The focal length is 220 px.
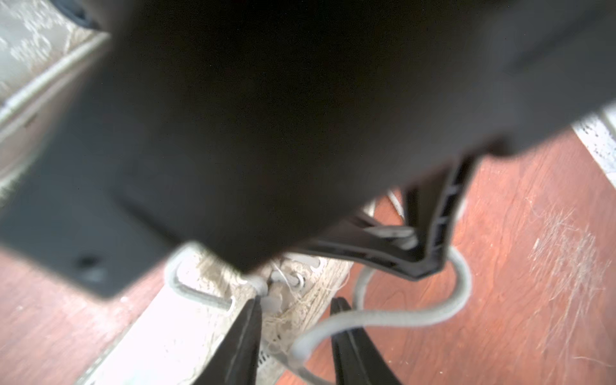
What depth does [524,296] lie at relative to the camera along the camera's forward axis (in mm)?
240

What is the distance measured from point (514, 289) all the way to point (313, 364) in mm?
241

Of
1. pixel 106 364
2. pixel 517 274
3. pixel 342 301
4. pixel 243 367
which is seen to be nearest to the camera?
pixel 243 367

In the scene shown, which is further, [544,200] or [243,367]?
[544,200]

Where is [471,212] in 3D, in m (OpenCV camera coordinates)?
(0.188, 0.023, 0.233)

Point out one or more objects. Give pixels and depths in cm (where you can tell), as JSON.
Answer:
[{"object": "shoe", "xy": [187, 333], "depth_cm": 11.2}, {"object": "lace", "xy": [400, 316]}]

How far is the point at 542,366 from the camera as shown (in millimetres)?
234

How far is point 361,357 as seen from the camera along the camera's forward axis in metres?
0.063

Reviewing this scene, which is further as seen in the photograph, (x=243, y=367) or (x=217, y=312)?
(x=217, y=312)

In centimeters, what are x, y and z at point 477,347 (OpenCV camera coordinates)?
(17.6, 14.4, 21.1)

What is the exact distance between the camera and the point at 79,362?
0.403 feet

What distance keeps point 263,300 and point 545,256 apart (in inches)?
13.85

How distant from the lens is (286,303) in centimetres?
11.6

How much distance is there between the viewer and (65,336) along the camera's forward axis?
0.122 meters

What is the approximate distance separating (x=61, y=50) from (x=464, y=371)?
0.363 m

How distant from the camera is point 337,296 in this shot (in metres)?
0.158

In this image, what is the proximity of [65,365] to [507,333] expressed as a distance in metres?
0.367

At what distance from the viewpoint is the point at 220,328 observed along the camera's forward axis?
108 millimetres
